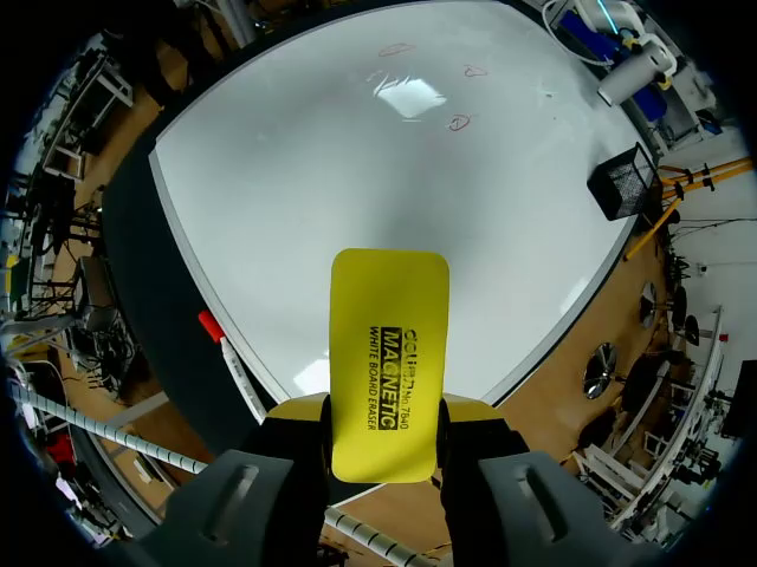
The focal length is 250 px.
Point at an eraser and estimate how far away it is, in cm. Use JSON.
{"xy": [387, 360], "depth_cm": 8.8}
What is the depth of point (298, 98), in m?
0.228
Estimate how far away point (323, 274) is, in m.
0.230
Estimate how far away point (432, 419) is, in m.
0.085
